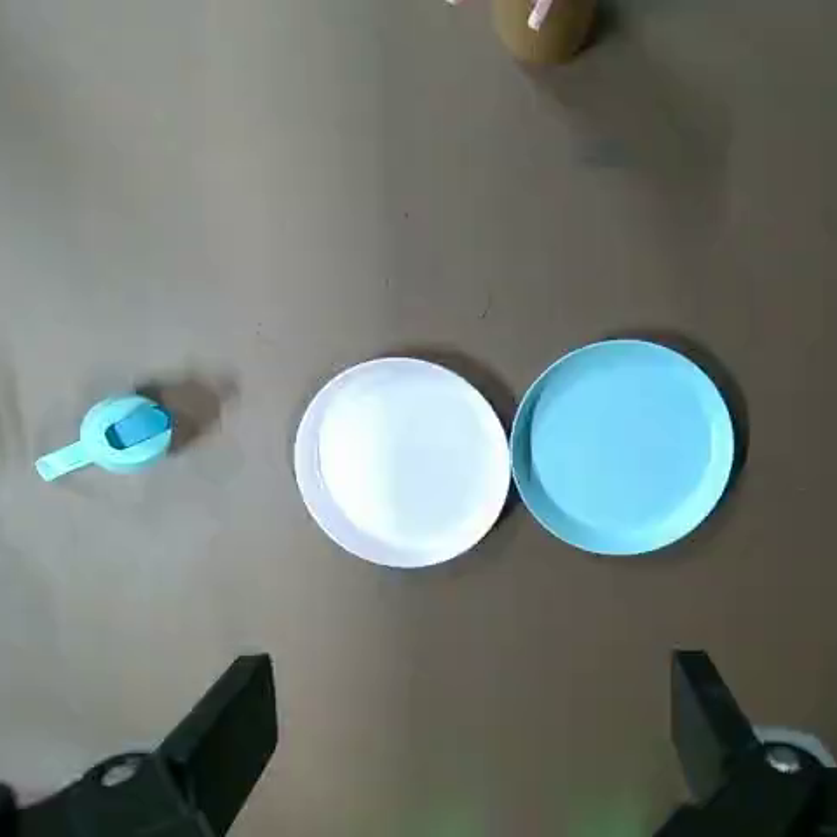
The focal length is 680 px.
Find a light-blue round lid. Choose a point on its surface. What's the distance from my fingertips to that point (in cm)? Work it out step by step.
Where the fingertips would meet: pixel (477, 658), depth: about 15.6 cm
Light-blue round lid: pixel (623, 431), depth: about 56.9 cm
Ahead = object depth - fingertip depth = 56.9 - 15.6 = 41.3 cm
Right of the fingertips: about 10.0 cm
Down from the fingertips: about -4.6 cm
Distance = sqrt(ahead^2 + right^2 + down^2) = sqrt(41.3^2 + 10.0^2 + (-4.6)^2) = 42.7 cm
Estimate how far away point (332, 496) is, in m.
0.60
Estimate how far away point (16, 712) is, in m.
0.67
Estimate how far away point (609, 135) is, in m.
0.52
